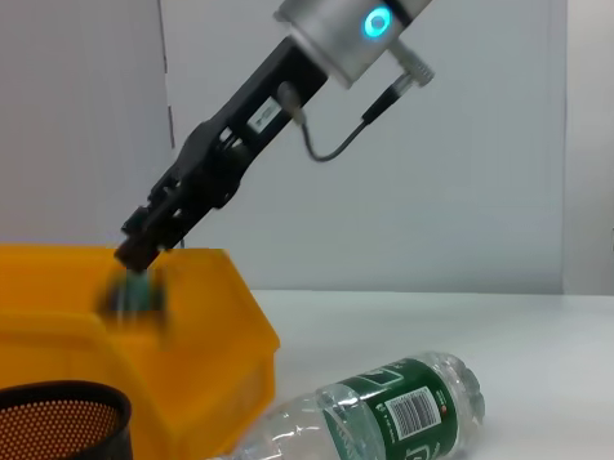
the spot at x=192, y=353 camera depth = 51.6 cm
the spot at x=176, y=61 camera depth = 83.2 cm
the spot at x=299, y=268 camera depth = 84.7 cm
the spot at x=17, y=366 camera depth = 40.7 cm
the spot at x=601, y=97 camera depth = 236.9 cm
